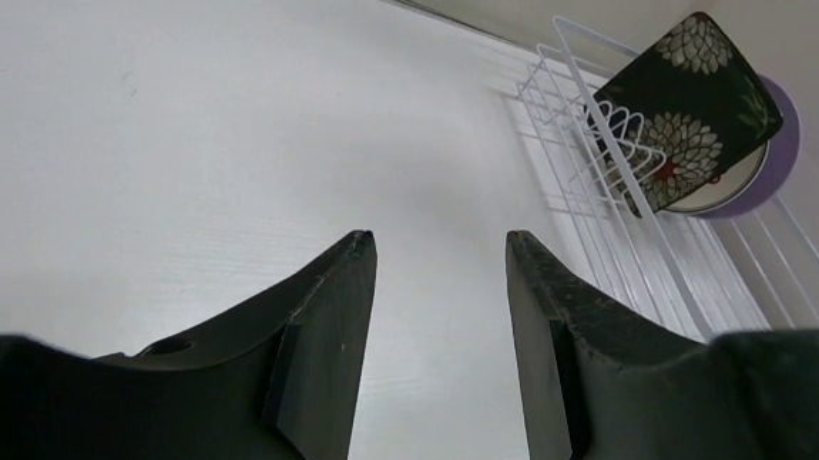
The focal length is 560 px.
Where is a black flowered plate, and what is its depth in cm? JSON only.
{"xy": [707, 107], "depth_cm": 62.0}
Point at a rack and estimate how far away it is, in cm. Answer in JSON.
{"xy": [751, 271], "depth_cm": 78.6}
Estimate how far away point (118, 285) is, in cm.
32.4
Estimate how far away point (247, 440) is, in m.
0.062
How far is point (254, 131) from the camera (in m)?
0.447
